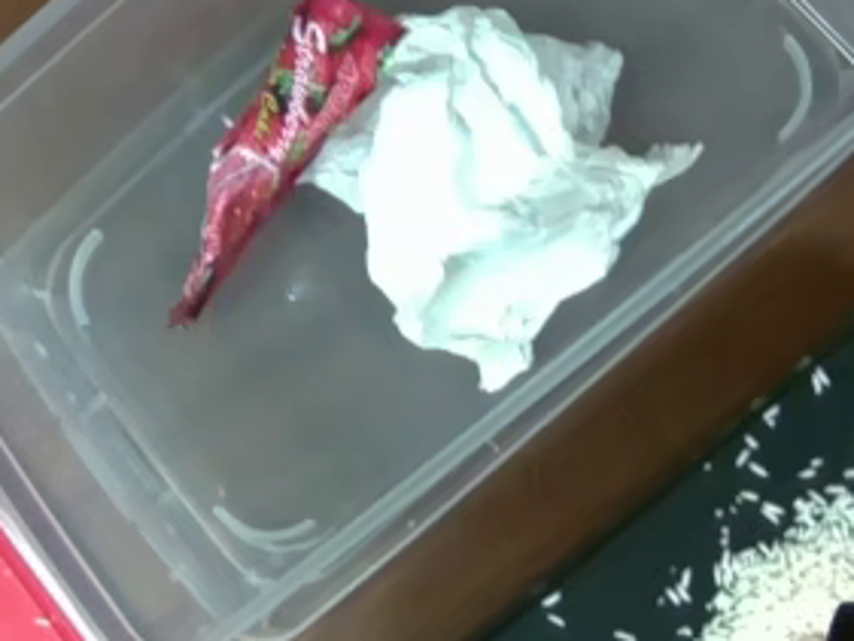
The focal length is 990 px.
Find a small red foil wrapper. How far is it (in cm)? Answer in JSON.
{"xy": [323, 77], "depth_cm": 35.5}
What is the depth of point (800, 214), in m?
0.353
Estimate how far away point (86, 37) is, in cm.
32.1
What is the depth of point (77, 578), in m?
0.277
